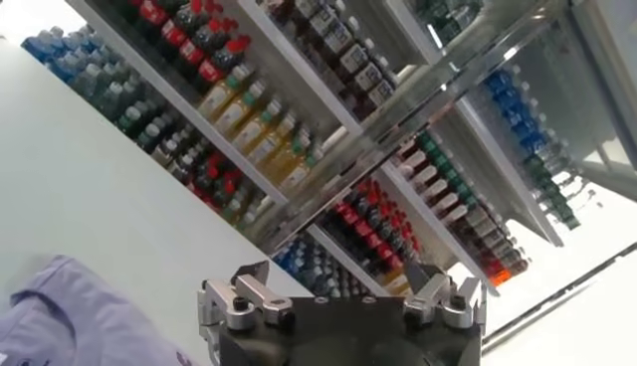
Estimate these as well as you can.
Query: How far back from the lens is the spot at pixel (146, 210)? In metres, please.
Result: Measured from the camera, the spot at pixel (146, 210) is 0.459 m away.
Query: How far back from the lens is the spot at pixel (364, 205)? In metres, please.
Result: Measured from the camera, the spot at pixel (364, 205) is 1.218 m away.
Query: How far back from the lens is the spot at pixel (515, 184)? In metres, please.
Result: Measured from the camera, the spot at pixel (515, 184) is 1.270 m away.
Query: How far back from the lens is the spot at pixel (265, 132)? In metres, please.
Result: Measured from the camera, the spot at pixel (265, 132) is 1.093 m away.
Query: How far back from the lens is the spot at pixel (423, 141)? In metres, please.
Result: Measured from the camera, the spot at pixel (423, 141) is 1.183 m away.
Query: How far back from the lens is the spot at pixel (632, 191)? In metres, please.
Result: Measured from the camera, the spot at pixel (632, 191) is 1.445 m away.
